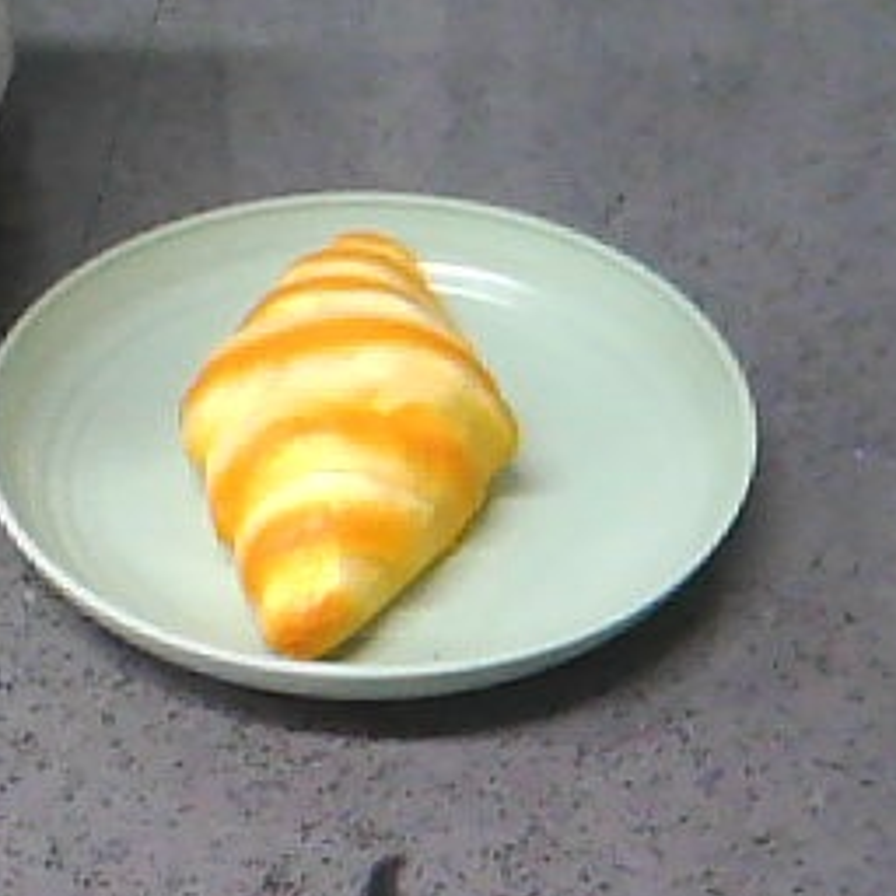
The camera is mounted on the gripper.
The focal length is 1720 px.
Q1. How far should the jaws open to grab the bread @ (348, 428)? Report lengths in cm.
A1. About 7.4 centimeters

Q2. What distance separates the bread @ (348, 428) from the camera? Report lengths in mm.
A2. About 401 millimeters

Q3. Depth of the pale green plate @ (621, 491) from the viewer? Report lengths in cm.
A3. About 44.1 centimeters

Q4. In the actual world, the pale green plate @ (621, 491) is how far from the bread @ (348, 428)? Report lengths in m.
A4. About 0.082 meters

